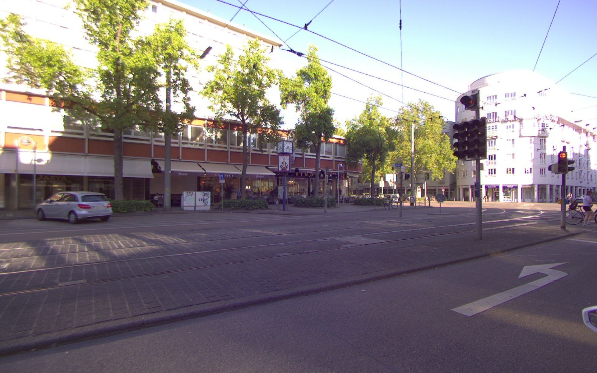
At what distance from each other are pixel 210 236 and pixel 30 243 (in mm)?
4470

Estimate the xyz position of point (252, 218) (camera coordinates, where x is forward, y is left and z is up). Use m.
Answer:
(18.11, 2.89, -1.66)

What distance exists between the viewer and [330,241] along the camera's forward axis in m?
8.36

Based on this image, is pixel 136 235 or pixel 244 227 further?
pixel 244 227

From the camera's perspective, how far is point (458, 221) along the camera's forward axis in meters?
14.4

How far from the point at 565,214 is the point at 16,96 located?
33237 millimetres

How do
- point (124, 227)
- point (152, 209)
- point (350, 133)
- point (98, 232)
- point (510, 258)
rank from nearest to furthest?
point (510, 258)
point (98, 232)
point (124, 227)
point (152, 209)
point (350, 133)

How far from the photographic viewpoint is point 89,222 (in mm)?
15471

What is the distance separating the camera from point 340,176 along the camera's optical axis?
4093cm

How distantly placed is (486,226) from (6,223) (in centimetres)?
2164

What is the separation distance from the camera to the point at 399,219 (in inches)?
582

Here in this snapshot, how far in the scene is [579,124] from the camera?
241 ft

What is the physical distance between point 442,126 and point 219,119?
66.4 m

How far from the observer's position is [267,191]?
37137mm

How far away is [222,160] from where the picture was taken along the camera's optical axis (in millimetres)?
29217

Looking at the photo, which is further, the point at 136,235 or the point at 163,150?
the point at 163,150

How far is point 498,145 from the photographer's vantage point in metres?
61.5

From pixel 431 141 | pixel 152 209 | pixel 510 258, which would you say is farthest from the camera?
pixel 431 141

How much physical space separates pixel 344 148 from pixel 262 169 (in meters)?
13.2

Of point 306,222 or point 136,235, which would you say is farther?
point 306,222

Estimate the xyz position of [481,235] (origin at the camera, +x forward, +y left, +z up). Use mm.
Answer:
(9334, -5504, -1364)

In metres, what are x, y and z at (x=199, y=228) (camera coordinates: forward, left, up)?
(11.50, 3.82, -1.44)

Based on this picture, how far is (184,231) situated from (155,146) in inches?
706
